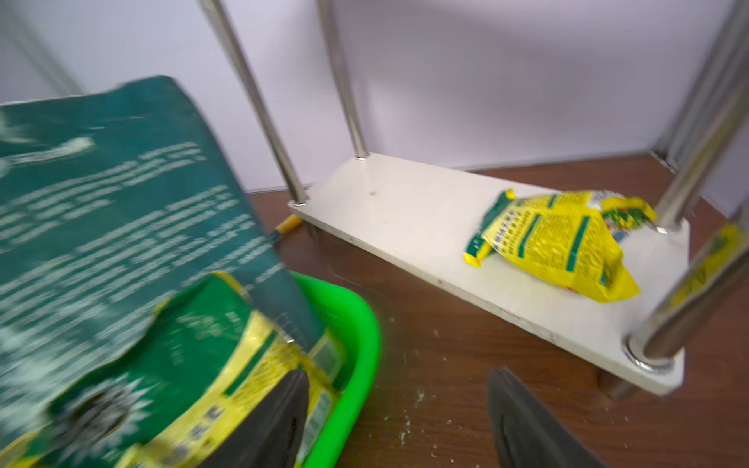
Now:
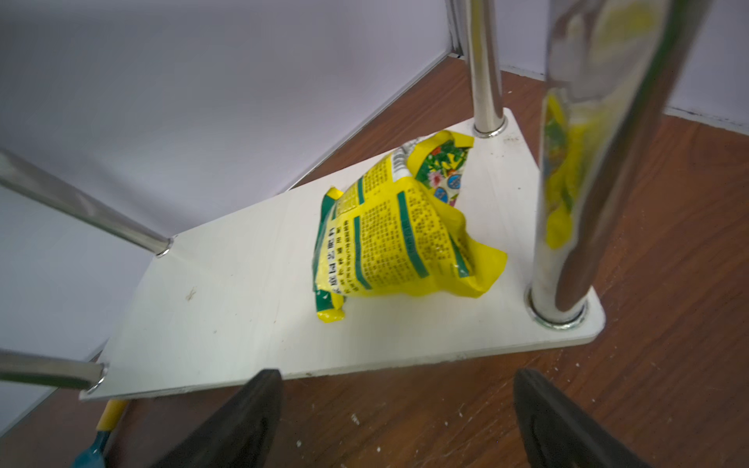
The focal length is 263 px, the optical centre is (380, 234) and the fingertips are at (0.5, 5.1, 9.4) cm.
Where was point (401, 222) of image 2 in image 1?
[577, 231]
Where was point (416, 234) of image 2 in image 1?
[584, 243]
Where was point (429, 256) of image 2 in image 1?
[584, 260]
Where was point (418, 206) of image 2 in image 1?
[596, 230]
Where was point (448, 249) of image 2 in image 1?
[601, 264]
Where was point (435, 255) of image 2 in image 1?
[590, 262]
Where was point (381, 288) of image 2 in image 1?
[529, 261]
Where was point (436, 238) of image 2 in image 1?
[597, 253]
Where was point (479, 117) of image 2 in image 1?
[659, 211]
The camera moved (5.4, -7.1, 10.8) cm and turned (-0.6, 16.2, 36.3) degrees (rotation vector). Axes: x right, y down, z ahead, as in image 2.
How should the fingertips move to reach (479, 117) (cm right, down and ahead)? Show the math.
Match in image 1: (659, 211)
Lens distortion: small, but non-square pixels can throw off triangulation
Estimated depth ≈ 23.0 cm
Right of the camera ≈ 8.6 cm
Down from the camera ≈ -9.5 cm
Offset = (right, down, depth) - fingertips = (8.6, -9.5, 23.0) - (0.5, 5.1, 9.4) = (8.1, -14.6, 13.6) cm
Would closing now pinch that exact spot? no
